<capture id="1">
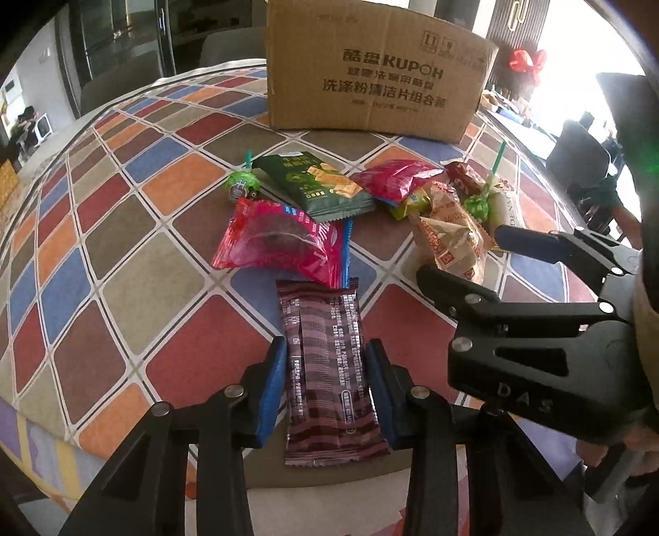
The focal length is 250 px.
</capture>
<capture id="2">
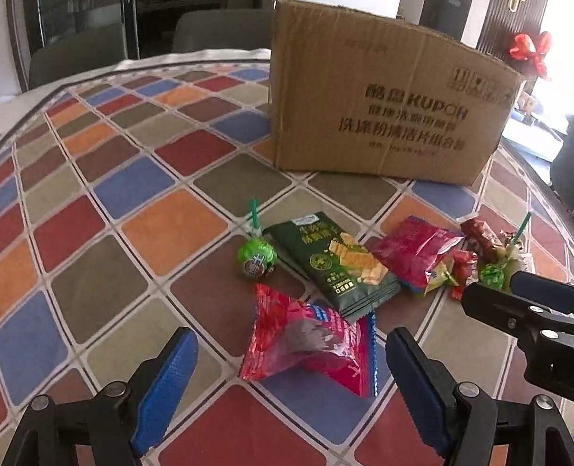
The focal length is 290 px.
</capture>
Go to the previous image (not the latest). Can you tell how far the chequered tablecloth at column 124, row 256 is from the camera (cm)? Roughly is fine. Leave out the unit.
14
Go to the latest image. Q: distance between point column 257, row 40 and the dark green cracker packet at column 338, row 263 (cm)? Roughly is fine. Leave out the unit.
67
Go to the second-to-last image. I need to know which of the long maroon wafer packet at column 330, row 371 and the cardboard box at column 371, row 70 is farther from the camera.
cardboard box
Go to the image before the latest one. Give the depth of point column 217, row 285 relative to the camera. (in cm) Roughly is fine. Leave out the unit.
14
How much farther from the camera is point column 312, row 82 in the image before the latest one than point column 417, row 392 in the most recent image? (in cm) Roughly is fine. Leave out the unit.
10
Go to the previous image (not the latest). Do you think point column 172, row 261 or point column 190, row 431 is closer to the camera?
point column 190, row 431
